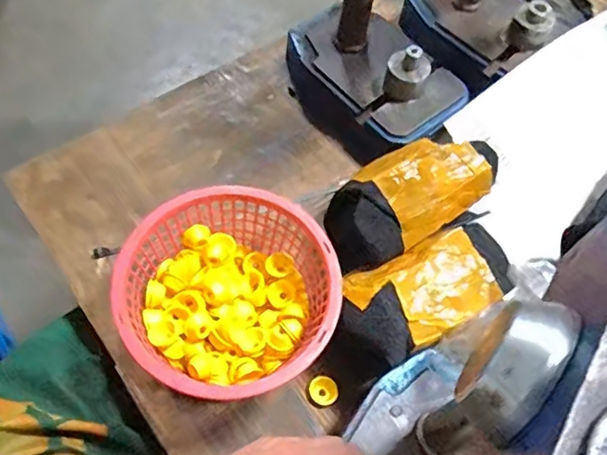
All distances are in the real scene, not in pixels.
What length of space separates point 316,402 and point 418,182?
21.2 cm

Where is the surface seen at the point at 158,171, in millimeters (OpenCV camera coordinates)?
(-154, -60, 597)

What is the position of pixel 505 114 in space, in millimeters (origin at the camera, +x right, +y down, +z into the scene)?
(227, -128, 655)

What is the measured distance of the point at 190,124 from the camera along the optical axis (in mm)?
634

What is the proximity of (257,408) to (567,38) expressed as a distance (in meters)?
0.529

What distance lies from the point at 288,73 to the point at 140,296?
0.353 meters

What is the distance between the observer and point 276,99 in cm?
65.6

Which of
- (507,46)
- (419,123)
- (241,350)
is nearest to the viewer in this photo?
(241,350)

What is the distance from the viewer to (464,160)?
1.690ft

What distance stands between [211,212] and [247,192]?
0.037 m

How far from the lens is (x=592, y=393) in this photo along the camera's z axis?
0.473 feet

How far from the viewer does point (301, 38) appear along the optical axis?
65.1 cm

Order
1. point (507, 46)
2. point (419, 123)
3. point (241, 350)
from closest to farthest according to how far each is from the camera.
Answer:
point (241, 350) < point (419, 123) < point (507, 46)

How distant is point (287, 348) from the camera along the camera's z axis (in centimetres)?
46.6

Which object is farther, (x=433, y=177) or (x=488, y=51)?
(x=488, y=51)

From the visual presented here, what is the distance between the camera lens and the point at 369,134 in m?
0.616

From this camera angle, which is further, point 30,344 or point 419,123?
point 419,123

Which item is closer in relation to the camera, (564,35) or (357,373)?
(357,373)

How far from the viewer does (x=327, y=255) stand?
17.77 inches

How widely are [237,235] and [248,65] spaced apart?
0.865 feet

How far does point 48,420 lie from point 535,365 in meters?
0.401

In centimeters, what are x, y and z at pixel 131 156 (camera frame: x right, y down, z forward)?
(-18.3, -7.5, 59.6)

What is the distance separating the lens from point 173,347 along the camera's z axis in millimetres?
453
